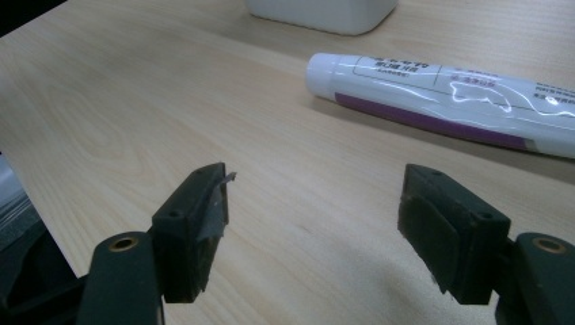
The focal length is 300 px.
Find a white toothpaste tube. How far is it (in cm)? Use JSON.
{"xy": [440, 95], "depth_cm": 15.2}
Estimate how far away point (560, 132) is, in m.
0.128
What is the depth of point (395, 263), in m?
0.133
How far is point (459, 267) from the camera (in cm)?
7.0
